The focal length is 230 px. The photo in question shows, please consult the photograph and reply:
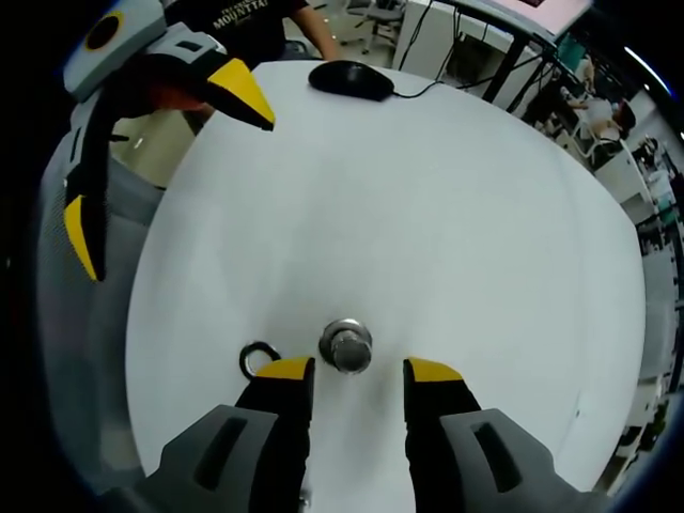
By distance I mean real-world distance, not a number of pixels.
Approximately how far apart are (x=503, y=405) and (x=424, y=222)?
0.643ft

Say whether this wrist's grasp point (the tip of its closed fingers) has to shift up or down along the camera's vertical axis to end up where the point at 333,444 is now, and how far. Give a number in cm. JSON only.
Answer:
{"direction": "down", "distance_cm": 8.2}

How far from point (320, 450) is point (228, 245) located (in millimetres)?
187

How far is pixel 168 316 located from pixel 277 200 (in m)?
0.15

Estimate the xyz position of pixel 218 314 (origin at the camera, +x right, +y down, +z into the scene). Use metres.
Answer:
(-0.106, 0.043, 0.158)

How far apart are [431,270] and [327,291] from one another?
0.278 feet

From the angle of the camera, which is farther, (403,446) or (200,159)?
(200,159)

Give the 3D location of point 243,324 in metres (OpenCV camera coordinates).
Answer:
(-0.083, 0.048, 0.157)

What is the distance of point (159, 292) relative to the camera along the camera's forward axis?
157mm

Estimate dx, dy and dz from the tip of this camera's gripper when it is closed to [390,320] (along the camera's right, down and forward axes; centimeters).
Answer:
(2.6, -1.8, 4.0)

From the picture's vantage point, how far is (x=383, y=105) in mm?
229

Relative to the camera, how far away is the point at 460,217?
193 millimetres

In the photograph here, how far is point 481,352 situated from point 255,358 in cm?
18.6

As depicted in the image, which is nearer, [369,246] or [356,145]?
[369,246]

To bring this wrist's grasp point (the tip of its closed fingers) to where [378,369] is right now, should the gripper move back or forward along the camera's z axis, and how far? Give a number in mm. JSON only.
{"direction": "forward", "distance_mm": 30}

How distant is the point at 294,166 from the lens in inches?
7.73

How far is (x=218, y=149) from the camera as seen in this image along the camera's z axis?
0.658 feet

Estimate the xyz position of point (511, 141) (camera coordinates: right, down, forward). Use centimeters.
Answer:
(23.7, -17.7, 23.7)

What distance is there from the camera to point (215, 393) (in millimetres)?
140

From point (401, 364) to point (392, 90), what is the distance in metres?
0.30

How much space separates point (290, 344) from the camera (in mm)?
156

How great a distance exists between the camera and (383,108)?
227mm

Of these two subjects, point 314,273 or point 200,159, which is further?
point 200,159

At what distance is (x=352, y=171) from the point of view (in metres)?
0.20

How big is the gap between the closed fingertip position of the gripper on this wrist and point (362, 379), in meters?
0.04
